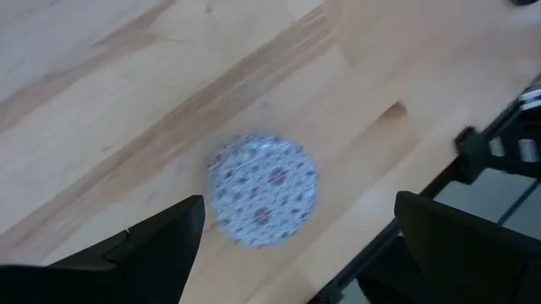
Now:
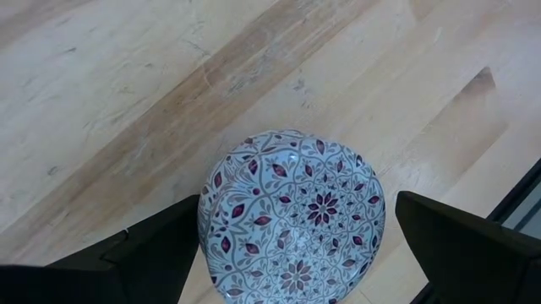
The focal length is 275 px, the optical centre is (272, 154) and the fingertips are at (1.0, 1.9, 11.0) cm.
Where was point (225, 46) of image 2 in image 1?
[219, 77]
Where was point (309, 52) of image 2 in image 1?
[274, 83]
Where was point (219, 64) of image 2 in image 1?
[214, 88]
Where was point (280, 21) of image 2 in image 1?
[256, 62]
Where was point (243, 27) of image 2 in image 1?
[232, 65]
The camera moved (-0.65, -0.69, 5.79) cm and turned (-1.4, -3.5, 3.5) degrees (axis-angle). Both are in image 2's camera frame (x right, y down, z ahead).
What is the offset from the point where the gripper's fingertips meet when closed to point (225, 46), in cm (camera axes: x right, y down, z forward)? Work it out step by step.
Same point in image 1: (219, 77)
Lens distortion: small
With the camera's turn undone = (219, 77) rotated by (1.4, 3.5, -3.5) degrees = (231, 73)
Shift in y = 73 - 46 = 27 px
Pixels from centre = 73 - 154 = -81 px
Depth = (focal length * move down - pixels from centre * move ahead) / shift = (275 * (-0.69) - (-81) * 5.79) / 27 = (-189.75 - (-468.99)) / 27 = 279.24 / 27 = 10.3 cm
Right of the camera = (x - centre x) * depth / focal length = (225 - 272) * 10.3 / 275 = -1.8 cm
Down from the camera = (y - centre y) * depth / focal length = (46 - 154) * 10.3 / 275 = -4.0 cm
From the fingertips = (right, down, depth) - fingertips = (-1.8, -4.0, 10.3) - (1.0, 1.9, 11.0) = (-2.8, -5.9, -0.7) cm
Is that point where the fingertips would close? no
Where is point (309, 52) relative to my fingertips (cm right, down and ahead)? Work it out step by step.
Same point in image 1: (274, 83)
Lens distortion: small
With the camera's turn undone = (274, 83) rotated by (1.4, 3.5, -3.5) degrees = (286, 75)
Shift in x = 286 - 309 = -23 px
Pixels from centre = 286 - 272 = 14 px
Depth = (focal length * move right - pixels from centre * move ahead) / shift = (275 * (-0.65) - 14 * 5.79) / (-23) = (-178.75 - 81.06) / (-23) = -259.81 / (-23) = 11.3 cm
Right of the camera = (x - centre x) * depth / focal length = (309 - 272) * 11.3 / 275 = 1.5 cm
Down from the camera = (y - centre y) * depth / focal length = (52 - 154) * 11.3 / 275 = -4.2 cm
From the fingertips = (right, down, depth) - fingertips = (1.5, -4.2, 11.3) - (1.0, 1.9, 11.0) = (0.5, -6.1, 0.3) cm
Is that point where the fingertips would close? no
